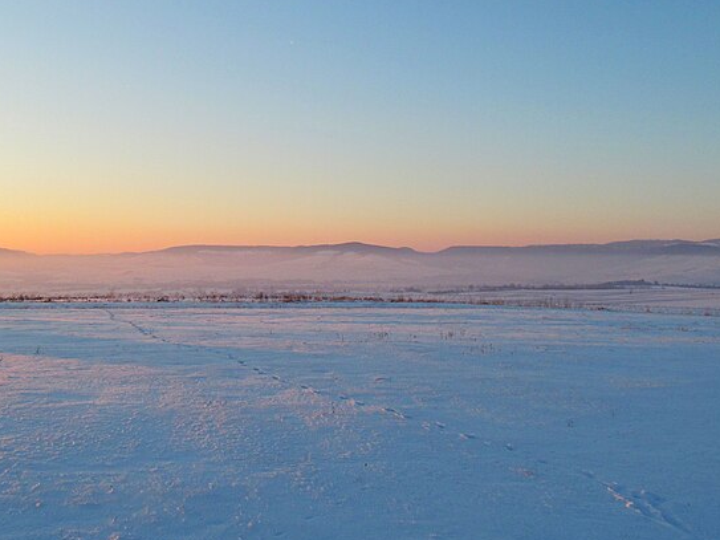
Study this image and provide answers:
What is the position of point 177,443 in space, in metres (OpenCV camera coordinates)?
(-2.13, 2.02, 7.45)

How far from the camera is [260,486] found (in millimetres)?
6272

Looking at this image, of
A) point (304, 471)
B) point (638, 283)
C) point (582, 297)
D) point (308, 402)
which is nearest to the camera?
point (304, 471)

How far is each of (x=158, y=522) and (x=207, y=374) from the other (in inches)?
270

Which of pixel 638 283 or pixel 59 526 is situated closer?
pixel 59 526

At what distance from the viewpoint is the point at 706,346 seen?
19.1 metres

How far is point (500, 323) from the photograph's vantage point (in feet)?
84.4

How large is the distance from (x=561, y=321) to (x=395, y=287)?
4958 centimetres

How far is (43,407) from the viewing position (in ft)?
28.9

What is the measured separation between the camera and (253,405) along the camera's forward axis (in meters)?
9.60

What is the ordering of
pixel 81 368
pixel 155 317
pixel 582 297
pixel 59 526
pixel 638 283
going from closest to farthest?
pixel 59 526 → pixel 81 368 → pixel 155 317 → pixel 582 297 → pixel 638 283

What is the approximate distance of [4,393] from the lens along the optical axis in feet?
31.6

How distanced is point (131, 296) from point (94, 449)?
126ft

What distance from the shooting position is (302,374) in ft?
40.9

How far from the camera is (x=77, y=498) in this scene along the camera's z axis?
573 centimetres

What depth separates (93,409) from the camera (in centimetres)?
891

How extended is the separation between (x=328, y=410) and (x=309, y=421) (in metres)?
0.69

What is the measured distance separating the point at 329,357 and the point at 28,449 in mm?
8531

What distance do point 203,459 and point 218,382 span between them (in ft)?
14.6

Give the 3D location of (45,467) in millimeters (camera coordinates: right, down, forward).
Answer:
(-3174, 1997, 6401)

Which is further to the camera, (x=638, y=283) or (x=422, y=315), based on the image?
(x=638, y=283)

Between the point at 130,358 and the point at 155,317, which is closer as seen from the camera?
the point at 130,358

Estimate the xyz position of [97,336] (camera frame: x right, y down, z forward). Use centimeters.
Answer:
(-747, 190, 1793)
